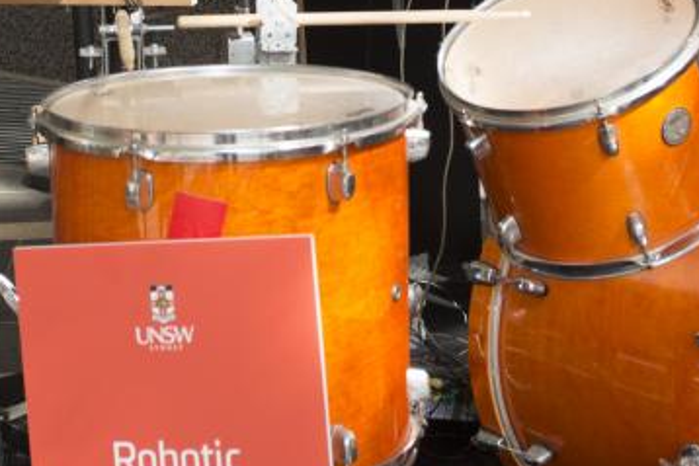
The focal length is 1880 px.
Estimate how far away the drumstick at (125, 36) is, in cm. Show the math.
Opposite edges: (120, 9), (129, 71)
Actual size: about 10.1 cm
Size in pixels = sqrt((129 - 120)^2 + (71 - 9)^2) = 63 px
Depth = focal length * actual size / size in pixels = 1880 * 10.1 / 63 = 301.4 cm
